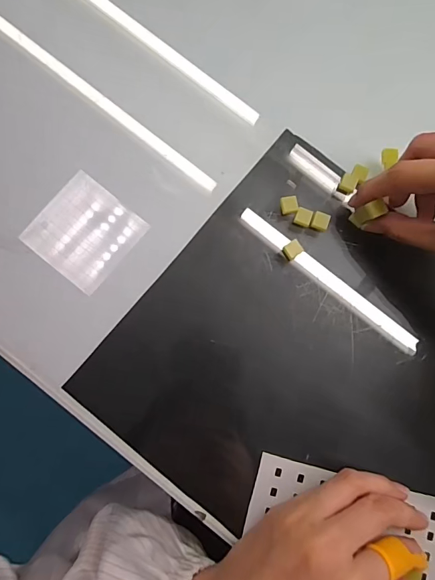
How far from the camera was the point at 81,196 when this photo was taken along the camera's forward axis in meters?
2.411

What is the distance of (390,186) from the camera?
0.237 m

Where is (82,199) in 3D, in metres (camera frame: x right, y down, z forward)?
(-0.830, -0.554, 2.427)

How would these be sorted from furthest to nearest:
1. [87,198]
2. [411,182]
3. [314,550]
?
[87,198]
[411,182]
[314,550]

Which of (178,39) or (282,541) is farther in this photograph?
(178,39)

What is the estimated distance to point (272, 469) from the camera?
0.808 ft

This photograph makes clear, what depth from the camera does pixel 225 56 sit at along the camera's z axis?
983 mm

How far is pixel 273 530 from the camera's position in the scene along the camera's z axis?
215mm

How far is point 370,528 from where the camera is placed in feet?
0.690

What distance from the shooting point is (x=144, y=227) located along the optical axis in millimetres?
2642

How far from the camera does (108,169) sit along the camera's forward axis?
7.522 ft

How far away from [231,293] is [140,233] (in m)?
2.176

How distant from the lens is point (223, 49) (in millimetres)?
971

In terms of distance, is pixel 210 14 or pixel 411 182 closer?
pixel 411 182

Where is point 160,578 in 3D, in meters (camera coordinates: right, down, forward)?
(-0.034, 0.172, 0.234)

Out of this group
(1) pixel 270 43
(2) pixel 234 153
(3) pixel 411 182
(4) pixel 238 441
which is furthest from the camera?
(2) pixel 234 153

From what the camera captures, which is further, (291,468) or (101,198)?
(101,198)

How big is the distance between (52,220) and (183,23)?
5.465 ft

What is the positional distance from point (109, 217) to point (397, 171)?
2515 millimetres

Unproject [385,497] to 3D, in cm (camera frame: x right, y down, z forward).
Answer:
(9.4, 11.7, 22.2)

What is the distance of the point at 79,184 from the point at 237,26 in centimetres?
170.9

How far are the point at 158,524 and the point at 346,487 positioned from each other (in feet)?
0.453

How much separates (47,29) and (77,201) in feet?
5.217
